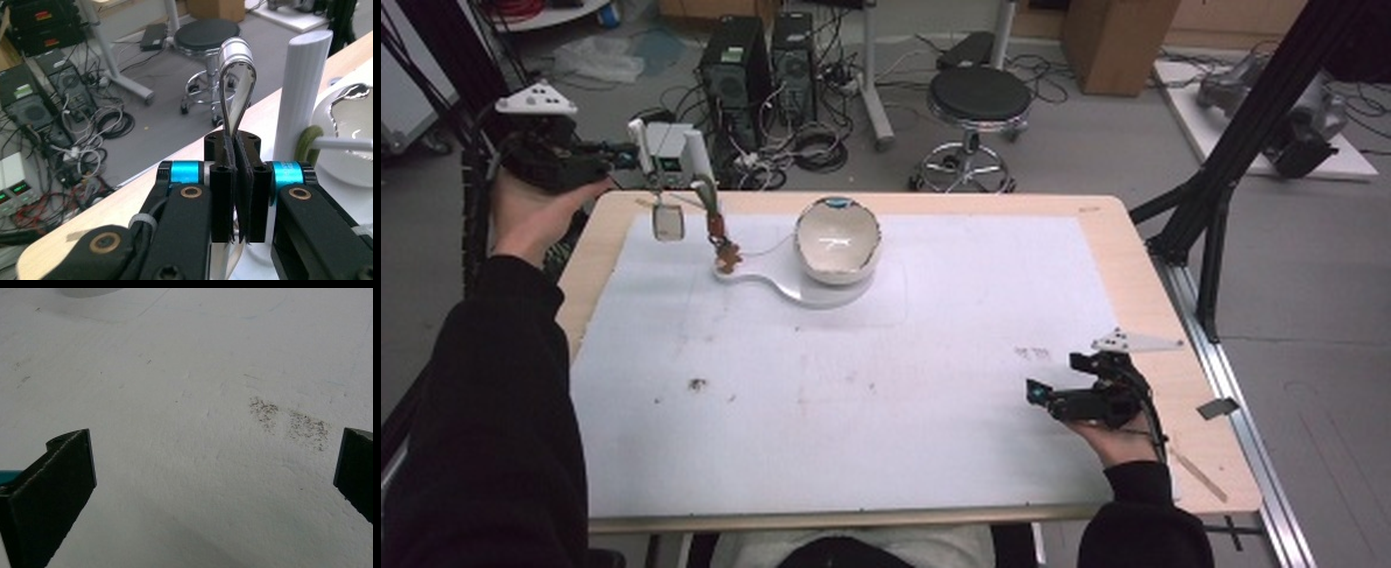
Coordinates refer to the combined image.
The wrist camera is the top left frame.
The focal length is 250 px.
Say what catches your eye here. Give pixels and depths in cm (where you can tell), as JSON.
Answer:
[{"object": "thin white peg", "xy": [345, 144], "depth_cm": 13.5}, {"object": "white ribbed post", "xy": [302, 92], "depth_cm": 13.7}, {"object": "metal spoon", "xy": [237, 75]}]

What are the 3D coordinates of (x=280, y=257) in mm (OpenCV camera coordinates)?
(28, 35, 73)

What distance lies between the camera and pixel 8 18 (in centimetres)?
222.8

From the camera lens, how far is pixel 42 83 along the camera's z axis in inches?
63.91

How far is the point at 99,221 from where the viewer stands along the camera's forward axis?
394 mm

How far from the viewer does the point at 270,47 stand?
1.892m

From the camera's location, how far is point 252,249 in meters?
0.292

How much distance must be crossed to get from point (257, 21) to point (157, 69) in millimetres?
1060

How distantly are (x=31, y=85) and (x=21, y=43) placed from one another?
1.408m

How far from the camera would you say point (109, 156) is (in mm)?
1375

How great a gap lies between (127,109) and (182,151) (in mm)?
1250

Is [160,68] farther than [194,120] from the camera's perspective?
Yes

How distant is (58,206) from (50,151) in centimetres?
33.4

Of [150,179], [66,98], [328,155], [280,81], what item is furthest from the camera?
[280,81]

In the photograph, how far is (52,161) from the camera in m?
1.375

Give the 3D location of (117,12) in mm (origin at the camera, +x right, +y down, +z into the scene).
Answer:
(-621, -1154, 2328)

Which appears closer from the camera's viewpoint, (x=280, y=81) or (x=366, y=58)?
(x=366, y=58)

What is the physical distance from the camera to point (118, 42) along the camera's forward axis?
2383 mm
